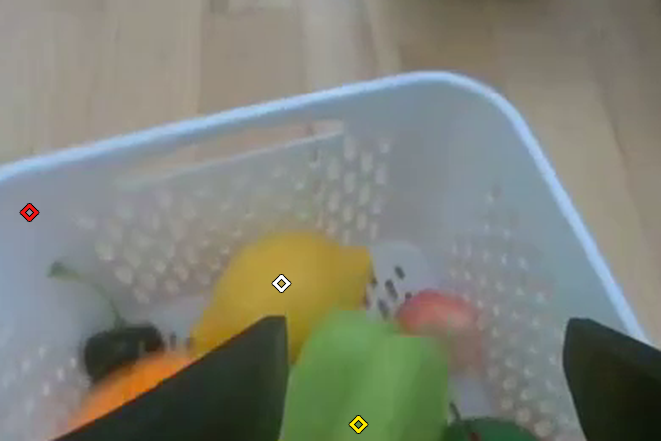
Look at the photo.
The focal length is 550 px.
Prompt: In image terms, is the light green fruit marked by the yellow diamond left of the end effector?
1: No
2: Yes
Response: 2

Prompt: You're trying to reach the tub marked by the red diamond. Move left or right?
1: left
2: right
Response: 1

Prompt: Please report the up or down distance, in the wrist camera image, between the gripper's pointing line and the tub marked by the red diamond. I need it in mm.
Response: 19 millimetres up

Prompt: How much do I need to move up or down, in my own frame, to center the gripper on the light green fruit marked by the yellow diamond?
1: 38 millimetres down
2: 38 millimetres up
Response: 1

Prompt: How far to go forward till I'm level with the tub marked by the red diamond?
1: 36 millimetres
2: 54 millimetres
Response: 1

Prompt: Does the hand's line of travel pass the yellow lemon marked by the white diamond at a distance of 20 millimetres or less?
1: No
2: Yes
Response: 1

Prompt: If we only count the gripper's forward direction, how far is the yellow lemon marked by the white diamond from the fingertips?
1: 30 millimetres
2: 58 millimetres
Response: 2

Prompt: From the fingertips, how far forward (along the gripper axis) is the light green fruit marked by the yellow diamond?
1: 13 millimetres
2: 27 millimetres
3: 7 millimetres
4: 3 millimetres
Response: 2

